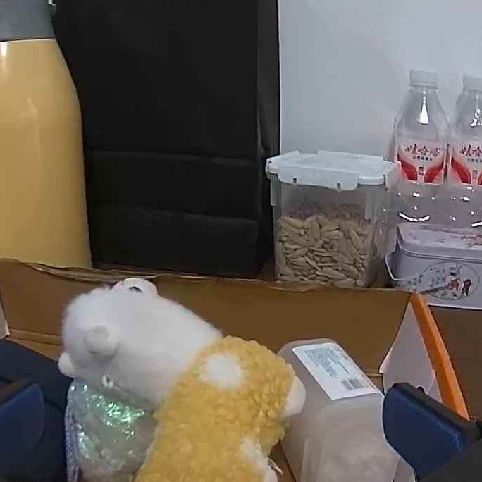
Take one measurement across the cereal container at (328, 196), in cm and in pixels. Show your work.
Physical span ≈ 11.3 cm
Edge pixels: (273, 215), (386, 221)
Apparent span = sqrt((386 - 273)^2 + (221 - 215)^2) = 113 px
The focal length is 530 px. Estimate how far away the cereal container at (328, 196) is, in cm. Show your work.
Depth = focal length * physical span / apparent span = 530 * 11.3 / 113 = 53.0 cm
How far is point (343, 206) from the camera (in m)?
0.485
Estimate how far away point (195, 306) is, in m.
0.375
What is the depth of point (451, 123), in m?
0.534
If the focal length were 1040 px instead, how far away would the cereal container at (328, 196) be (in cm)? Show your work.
Depth = focal length * physical span / apparent span = 1040 * 11.3 / 113 = 104.0 cm
